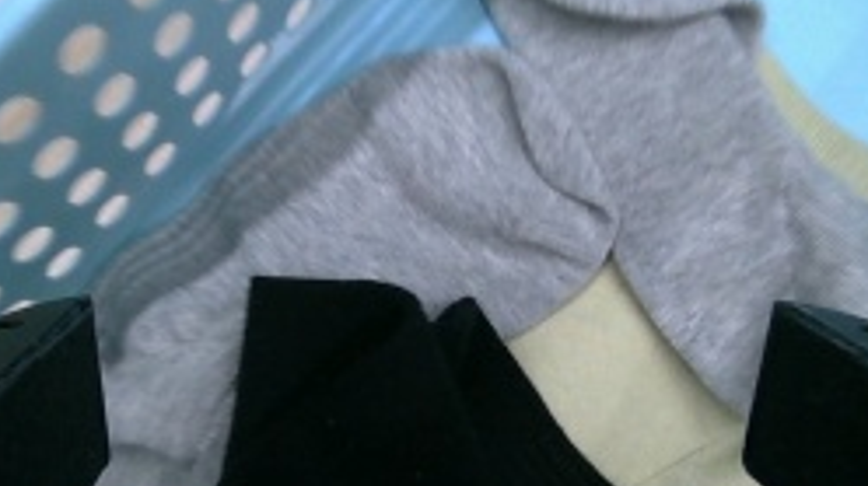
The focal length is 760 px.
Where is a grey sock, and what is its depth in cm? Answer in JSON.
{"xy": [484, 169], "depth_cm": 18.0}
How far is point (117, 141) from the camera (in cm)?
14.5
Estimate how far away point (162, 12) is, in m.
0.129
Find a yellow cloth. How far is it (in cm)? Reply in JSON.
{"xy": [645, 421], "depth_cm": 17.7}
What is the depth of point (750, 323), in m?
0.170
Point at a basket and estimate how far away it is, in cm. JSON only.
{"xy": [176, 26], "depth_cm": 13.5}
